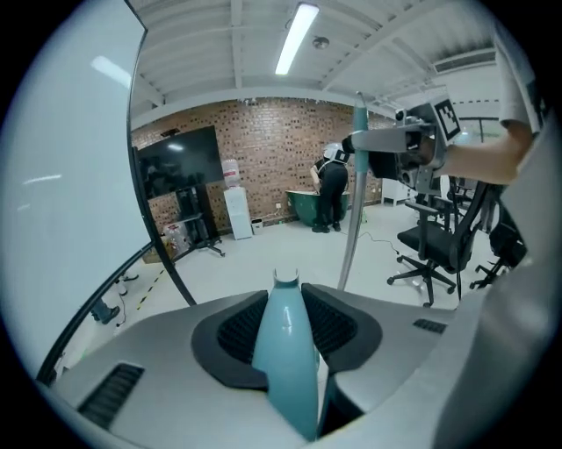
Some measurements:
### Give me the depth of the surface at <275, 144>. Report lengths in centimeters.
211.9

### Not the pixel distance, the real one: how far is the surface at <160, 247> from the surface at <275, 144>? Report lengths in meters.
2.310

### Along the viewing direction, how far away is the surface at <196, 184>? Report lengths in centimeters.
144.7

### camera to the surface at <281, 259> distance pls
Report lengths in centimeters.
152.3

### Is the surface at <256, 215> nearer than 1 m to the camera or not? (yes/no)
No

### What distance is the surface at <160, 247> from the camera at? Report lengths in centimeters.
35.6

